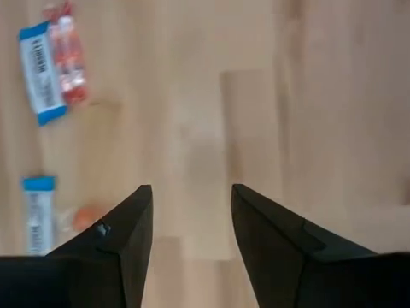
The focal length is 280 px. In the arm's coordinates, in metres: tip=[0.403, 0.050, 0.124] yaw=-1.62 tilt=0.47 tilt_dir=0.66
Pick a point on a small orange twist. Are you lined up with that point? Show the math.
Small orange twist: pixel (83, 219)
Where the gripper would land: (233, 174)
Error right in the picture ≈ -0.137 m
Error up in the picture ≈ -0.046 m
Picture right, in the arm's axes = (cos(yaw), sin(yaw)) = (cos(-1.62), sin(-1.62)) = (-0.049, -0.999)
Picture up, in the arm's axes = (-sin(yaw), cos(yaw)) = (0.999, -0.049)
Move = error right * picture right + error up * picture up = -0.137 * (-0.049, -0.999) + (-0.046) * (0.999, -0.049) = (-0.039, 0.139) m
Goal = tip + move = (0.403, 0.050) + (-0.039, 0.139) = (0.364, 0.189) m
Length of the move = sqrt((-0.039)^2 + 0.139^2) = 0.144 m
Lined up (within 0.02 m)? 0.144 >= 0.02, so no
